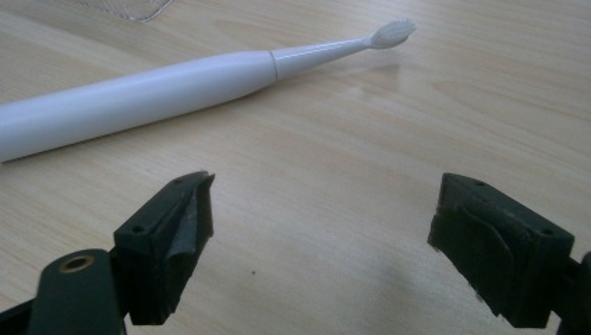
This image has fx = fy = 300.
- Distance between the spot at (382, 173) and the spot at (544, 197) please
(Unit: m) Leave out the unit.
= 0.075
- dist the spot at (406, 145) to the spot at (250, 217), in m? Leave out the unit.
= 0.086
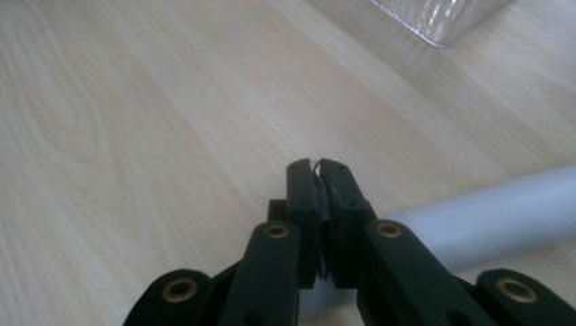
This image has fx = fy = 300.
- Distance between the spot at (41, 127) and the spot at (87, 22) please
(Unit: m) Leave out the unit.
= 0.074
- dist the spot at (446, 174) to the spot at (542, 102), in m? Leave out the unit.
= 0.065
